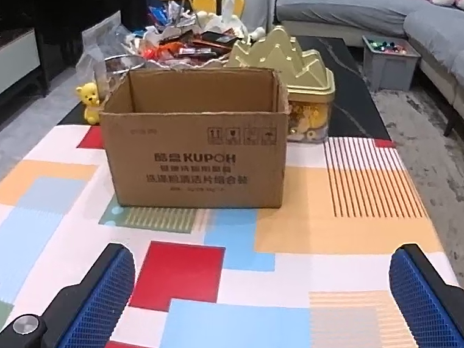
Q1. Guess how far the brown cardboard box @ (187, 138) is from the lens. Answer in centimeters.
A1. About 44.6 cm

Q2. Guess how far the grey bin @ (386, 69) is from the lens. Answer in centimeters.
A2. About 184.5 cm

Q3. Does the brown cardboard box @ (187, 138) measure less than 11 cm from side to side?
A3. No

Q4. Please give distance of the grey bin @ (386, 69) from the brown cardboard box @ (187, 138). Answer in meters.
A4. About 1.620 m

